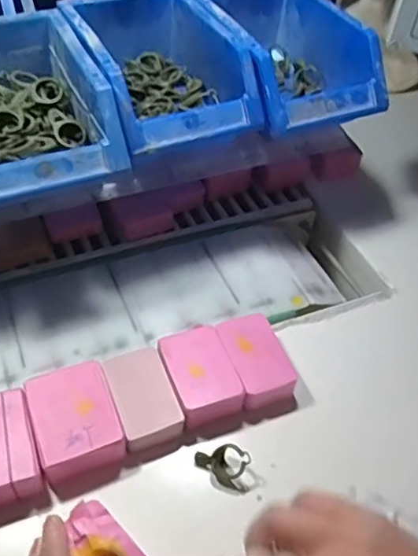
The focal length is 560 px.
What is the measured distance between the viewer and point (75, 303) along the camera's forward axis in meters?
0.49

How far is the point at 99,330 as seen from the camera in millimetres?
477

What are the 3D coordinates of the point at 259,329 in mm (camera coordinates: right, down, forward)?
(41, 42, 463)

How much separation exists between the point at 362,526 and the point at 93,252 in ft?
1.18

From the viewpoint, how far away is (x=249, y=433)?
1.419ft

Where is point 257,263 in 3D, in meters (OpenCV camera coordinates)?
(0.046, -0.014, 0.547)

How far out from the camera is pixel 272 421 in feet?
1.45

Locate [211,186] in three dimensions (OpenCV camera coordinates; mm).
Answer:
(3, -100, 617)

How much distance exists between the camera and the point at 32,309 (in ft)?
1.60

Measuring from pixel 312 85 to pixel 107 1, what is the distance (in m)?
0.22

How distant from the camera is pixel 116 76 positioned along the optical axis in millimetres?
422

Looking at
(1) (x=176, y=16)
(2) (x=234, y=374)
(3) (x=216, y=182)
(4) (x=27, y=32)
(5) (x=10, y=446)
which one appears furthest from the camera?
(3) (x=216, y=182)

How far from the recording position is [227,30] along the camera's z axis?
0.48 metres

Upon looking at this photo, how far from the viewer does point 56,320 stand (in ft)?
1.58

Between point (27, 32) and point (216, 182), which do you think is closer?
point (27, 32)

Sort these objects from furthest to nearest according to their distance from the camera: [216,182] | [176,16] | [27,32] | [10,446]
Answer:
[216,182]
[176,16]
[27,32]
[10,446]

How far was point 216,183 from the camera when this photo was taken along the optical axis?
62.2 cm

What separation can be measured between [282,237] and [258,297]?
9.4cm

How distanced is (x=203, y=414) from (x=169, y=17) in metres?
0.38

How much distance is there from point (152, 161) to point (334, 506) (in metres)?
0.28

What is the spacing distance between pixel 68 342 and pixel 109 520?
15.3cm

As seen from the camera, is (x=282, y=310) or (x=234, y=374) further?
(x=282, y=310)

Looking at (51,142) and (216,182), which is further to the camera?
(216,182)
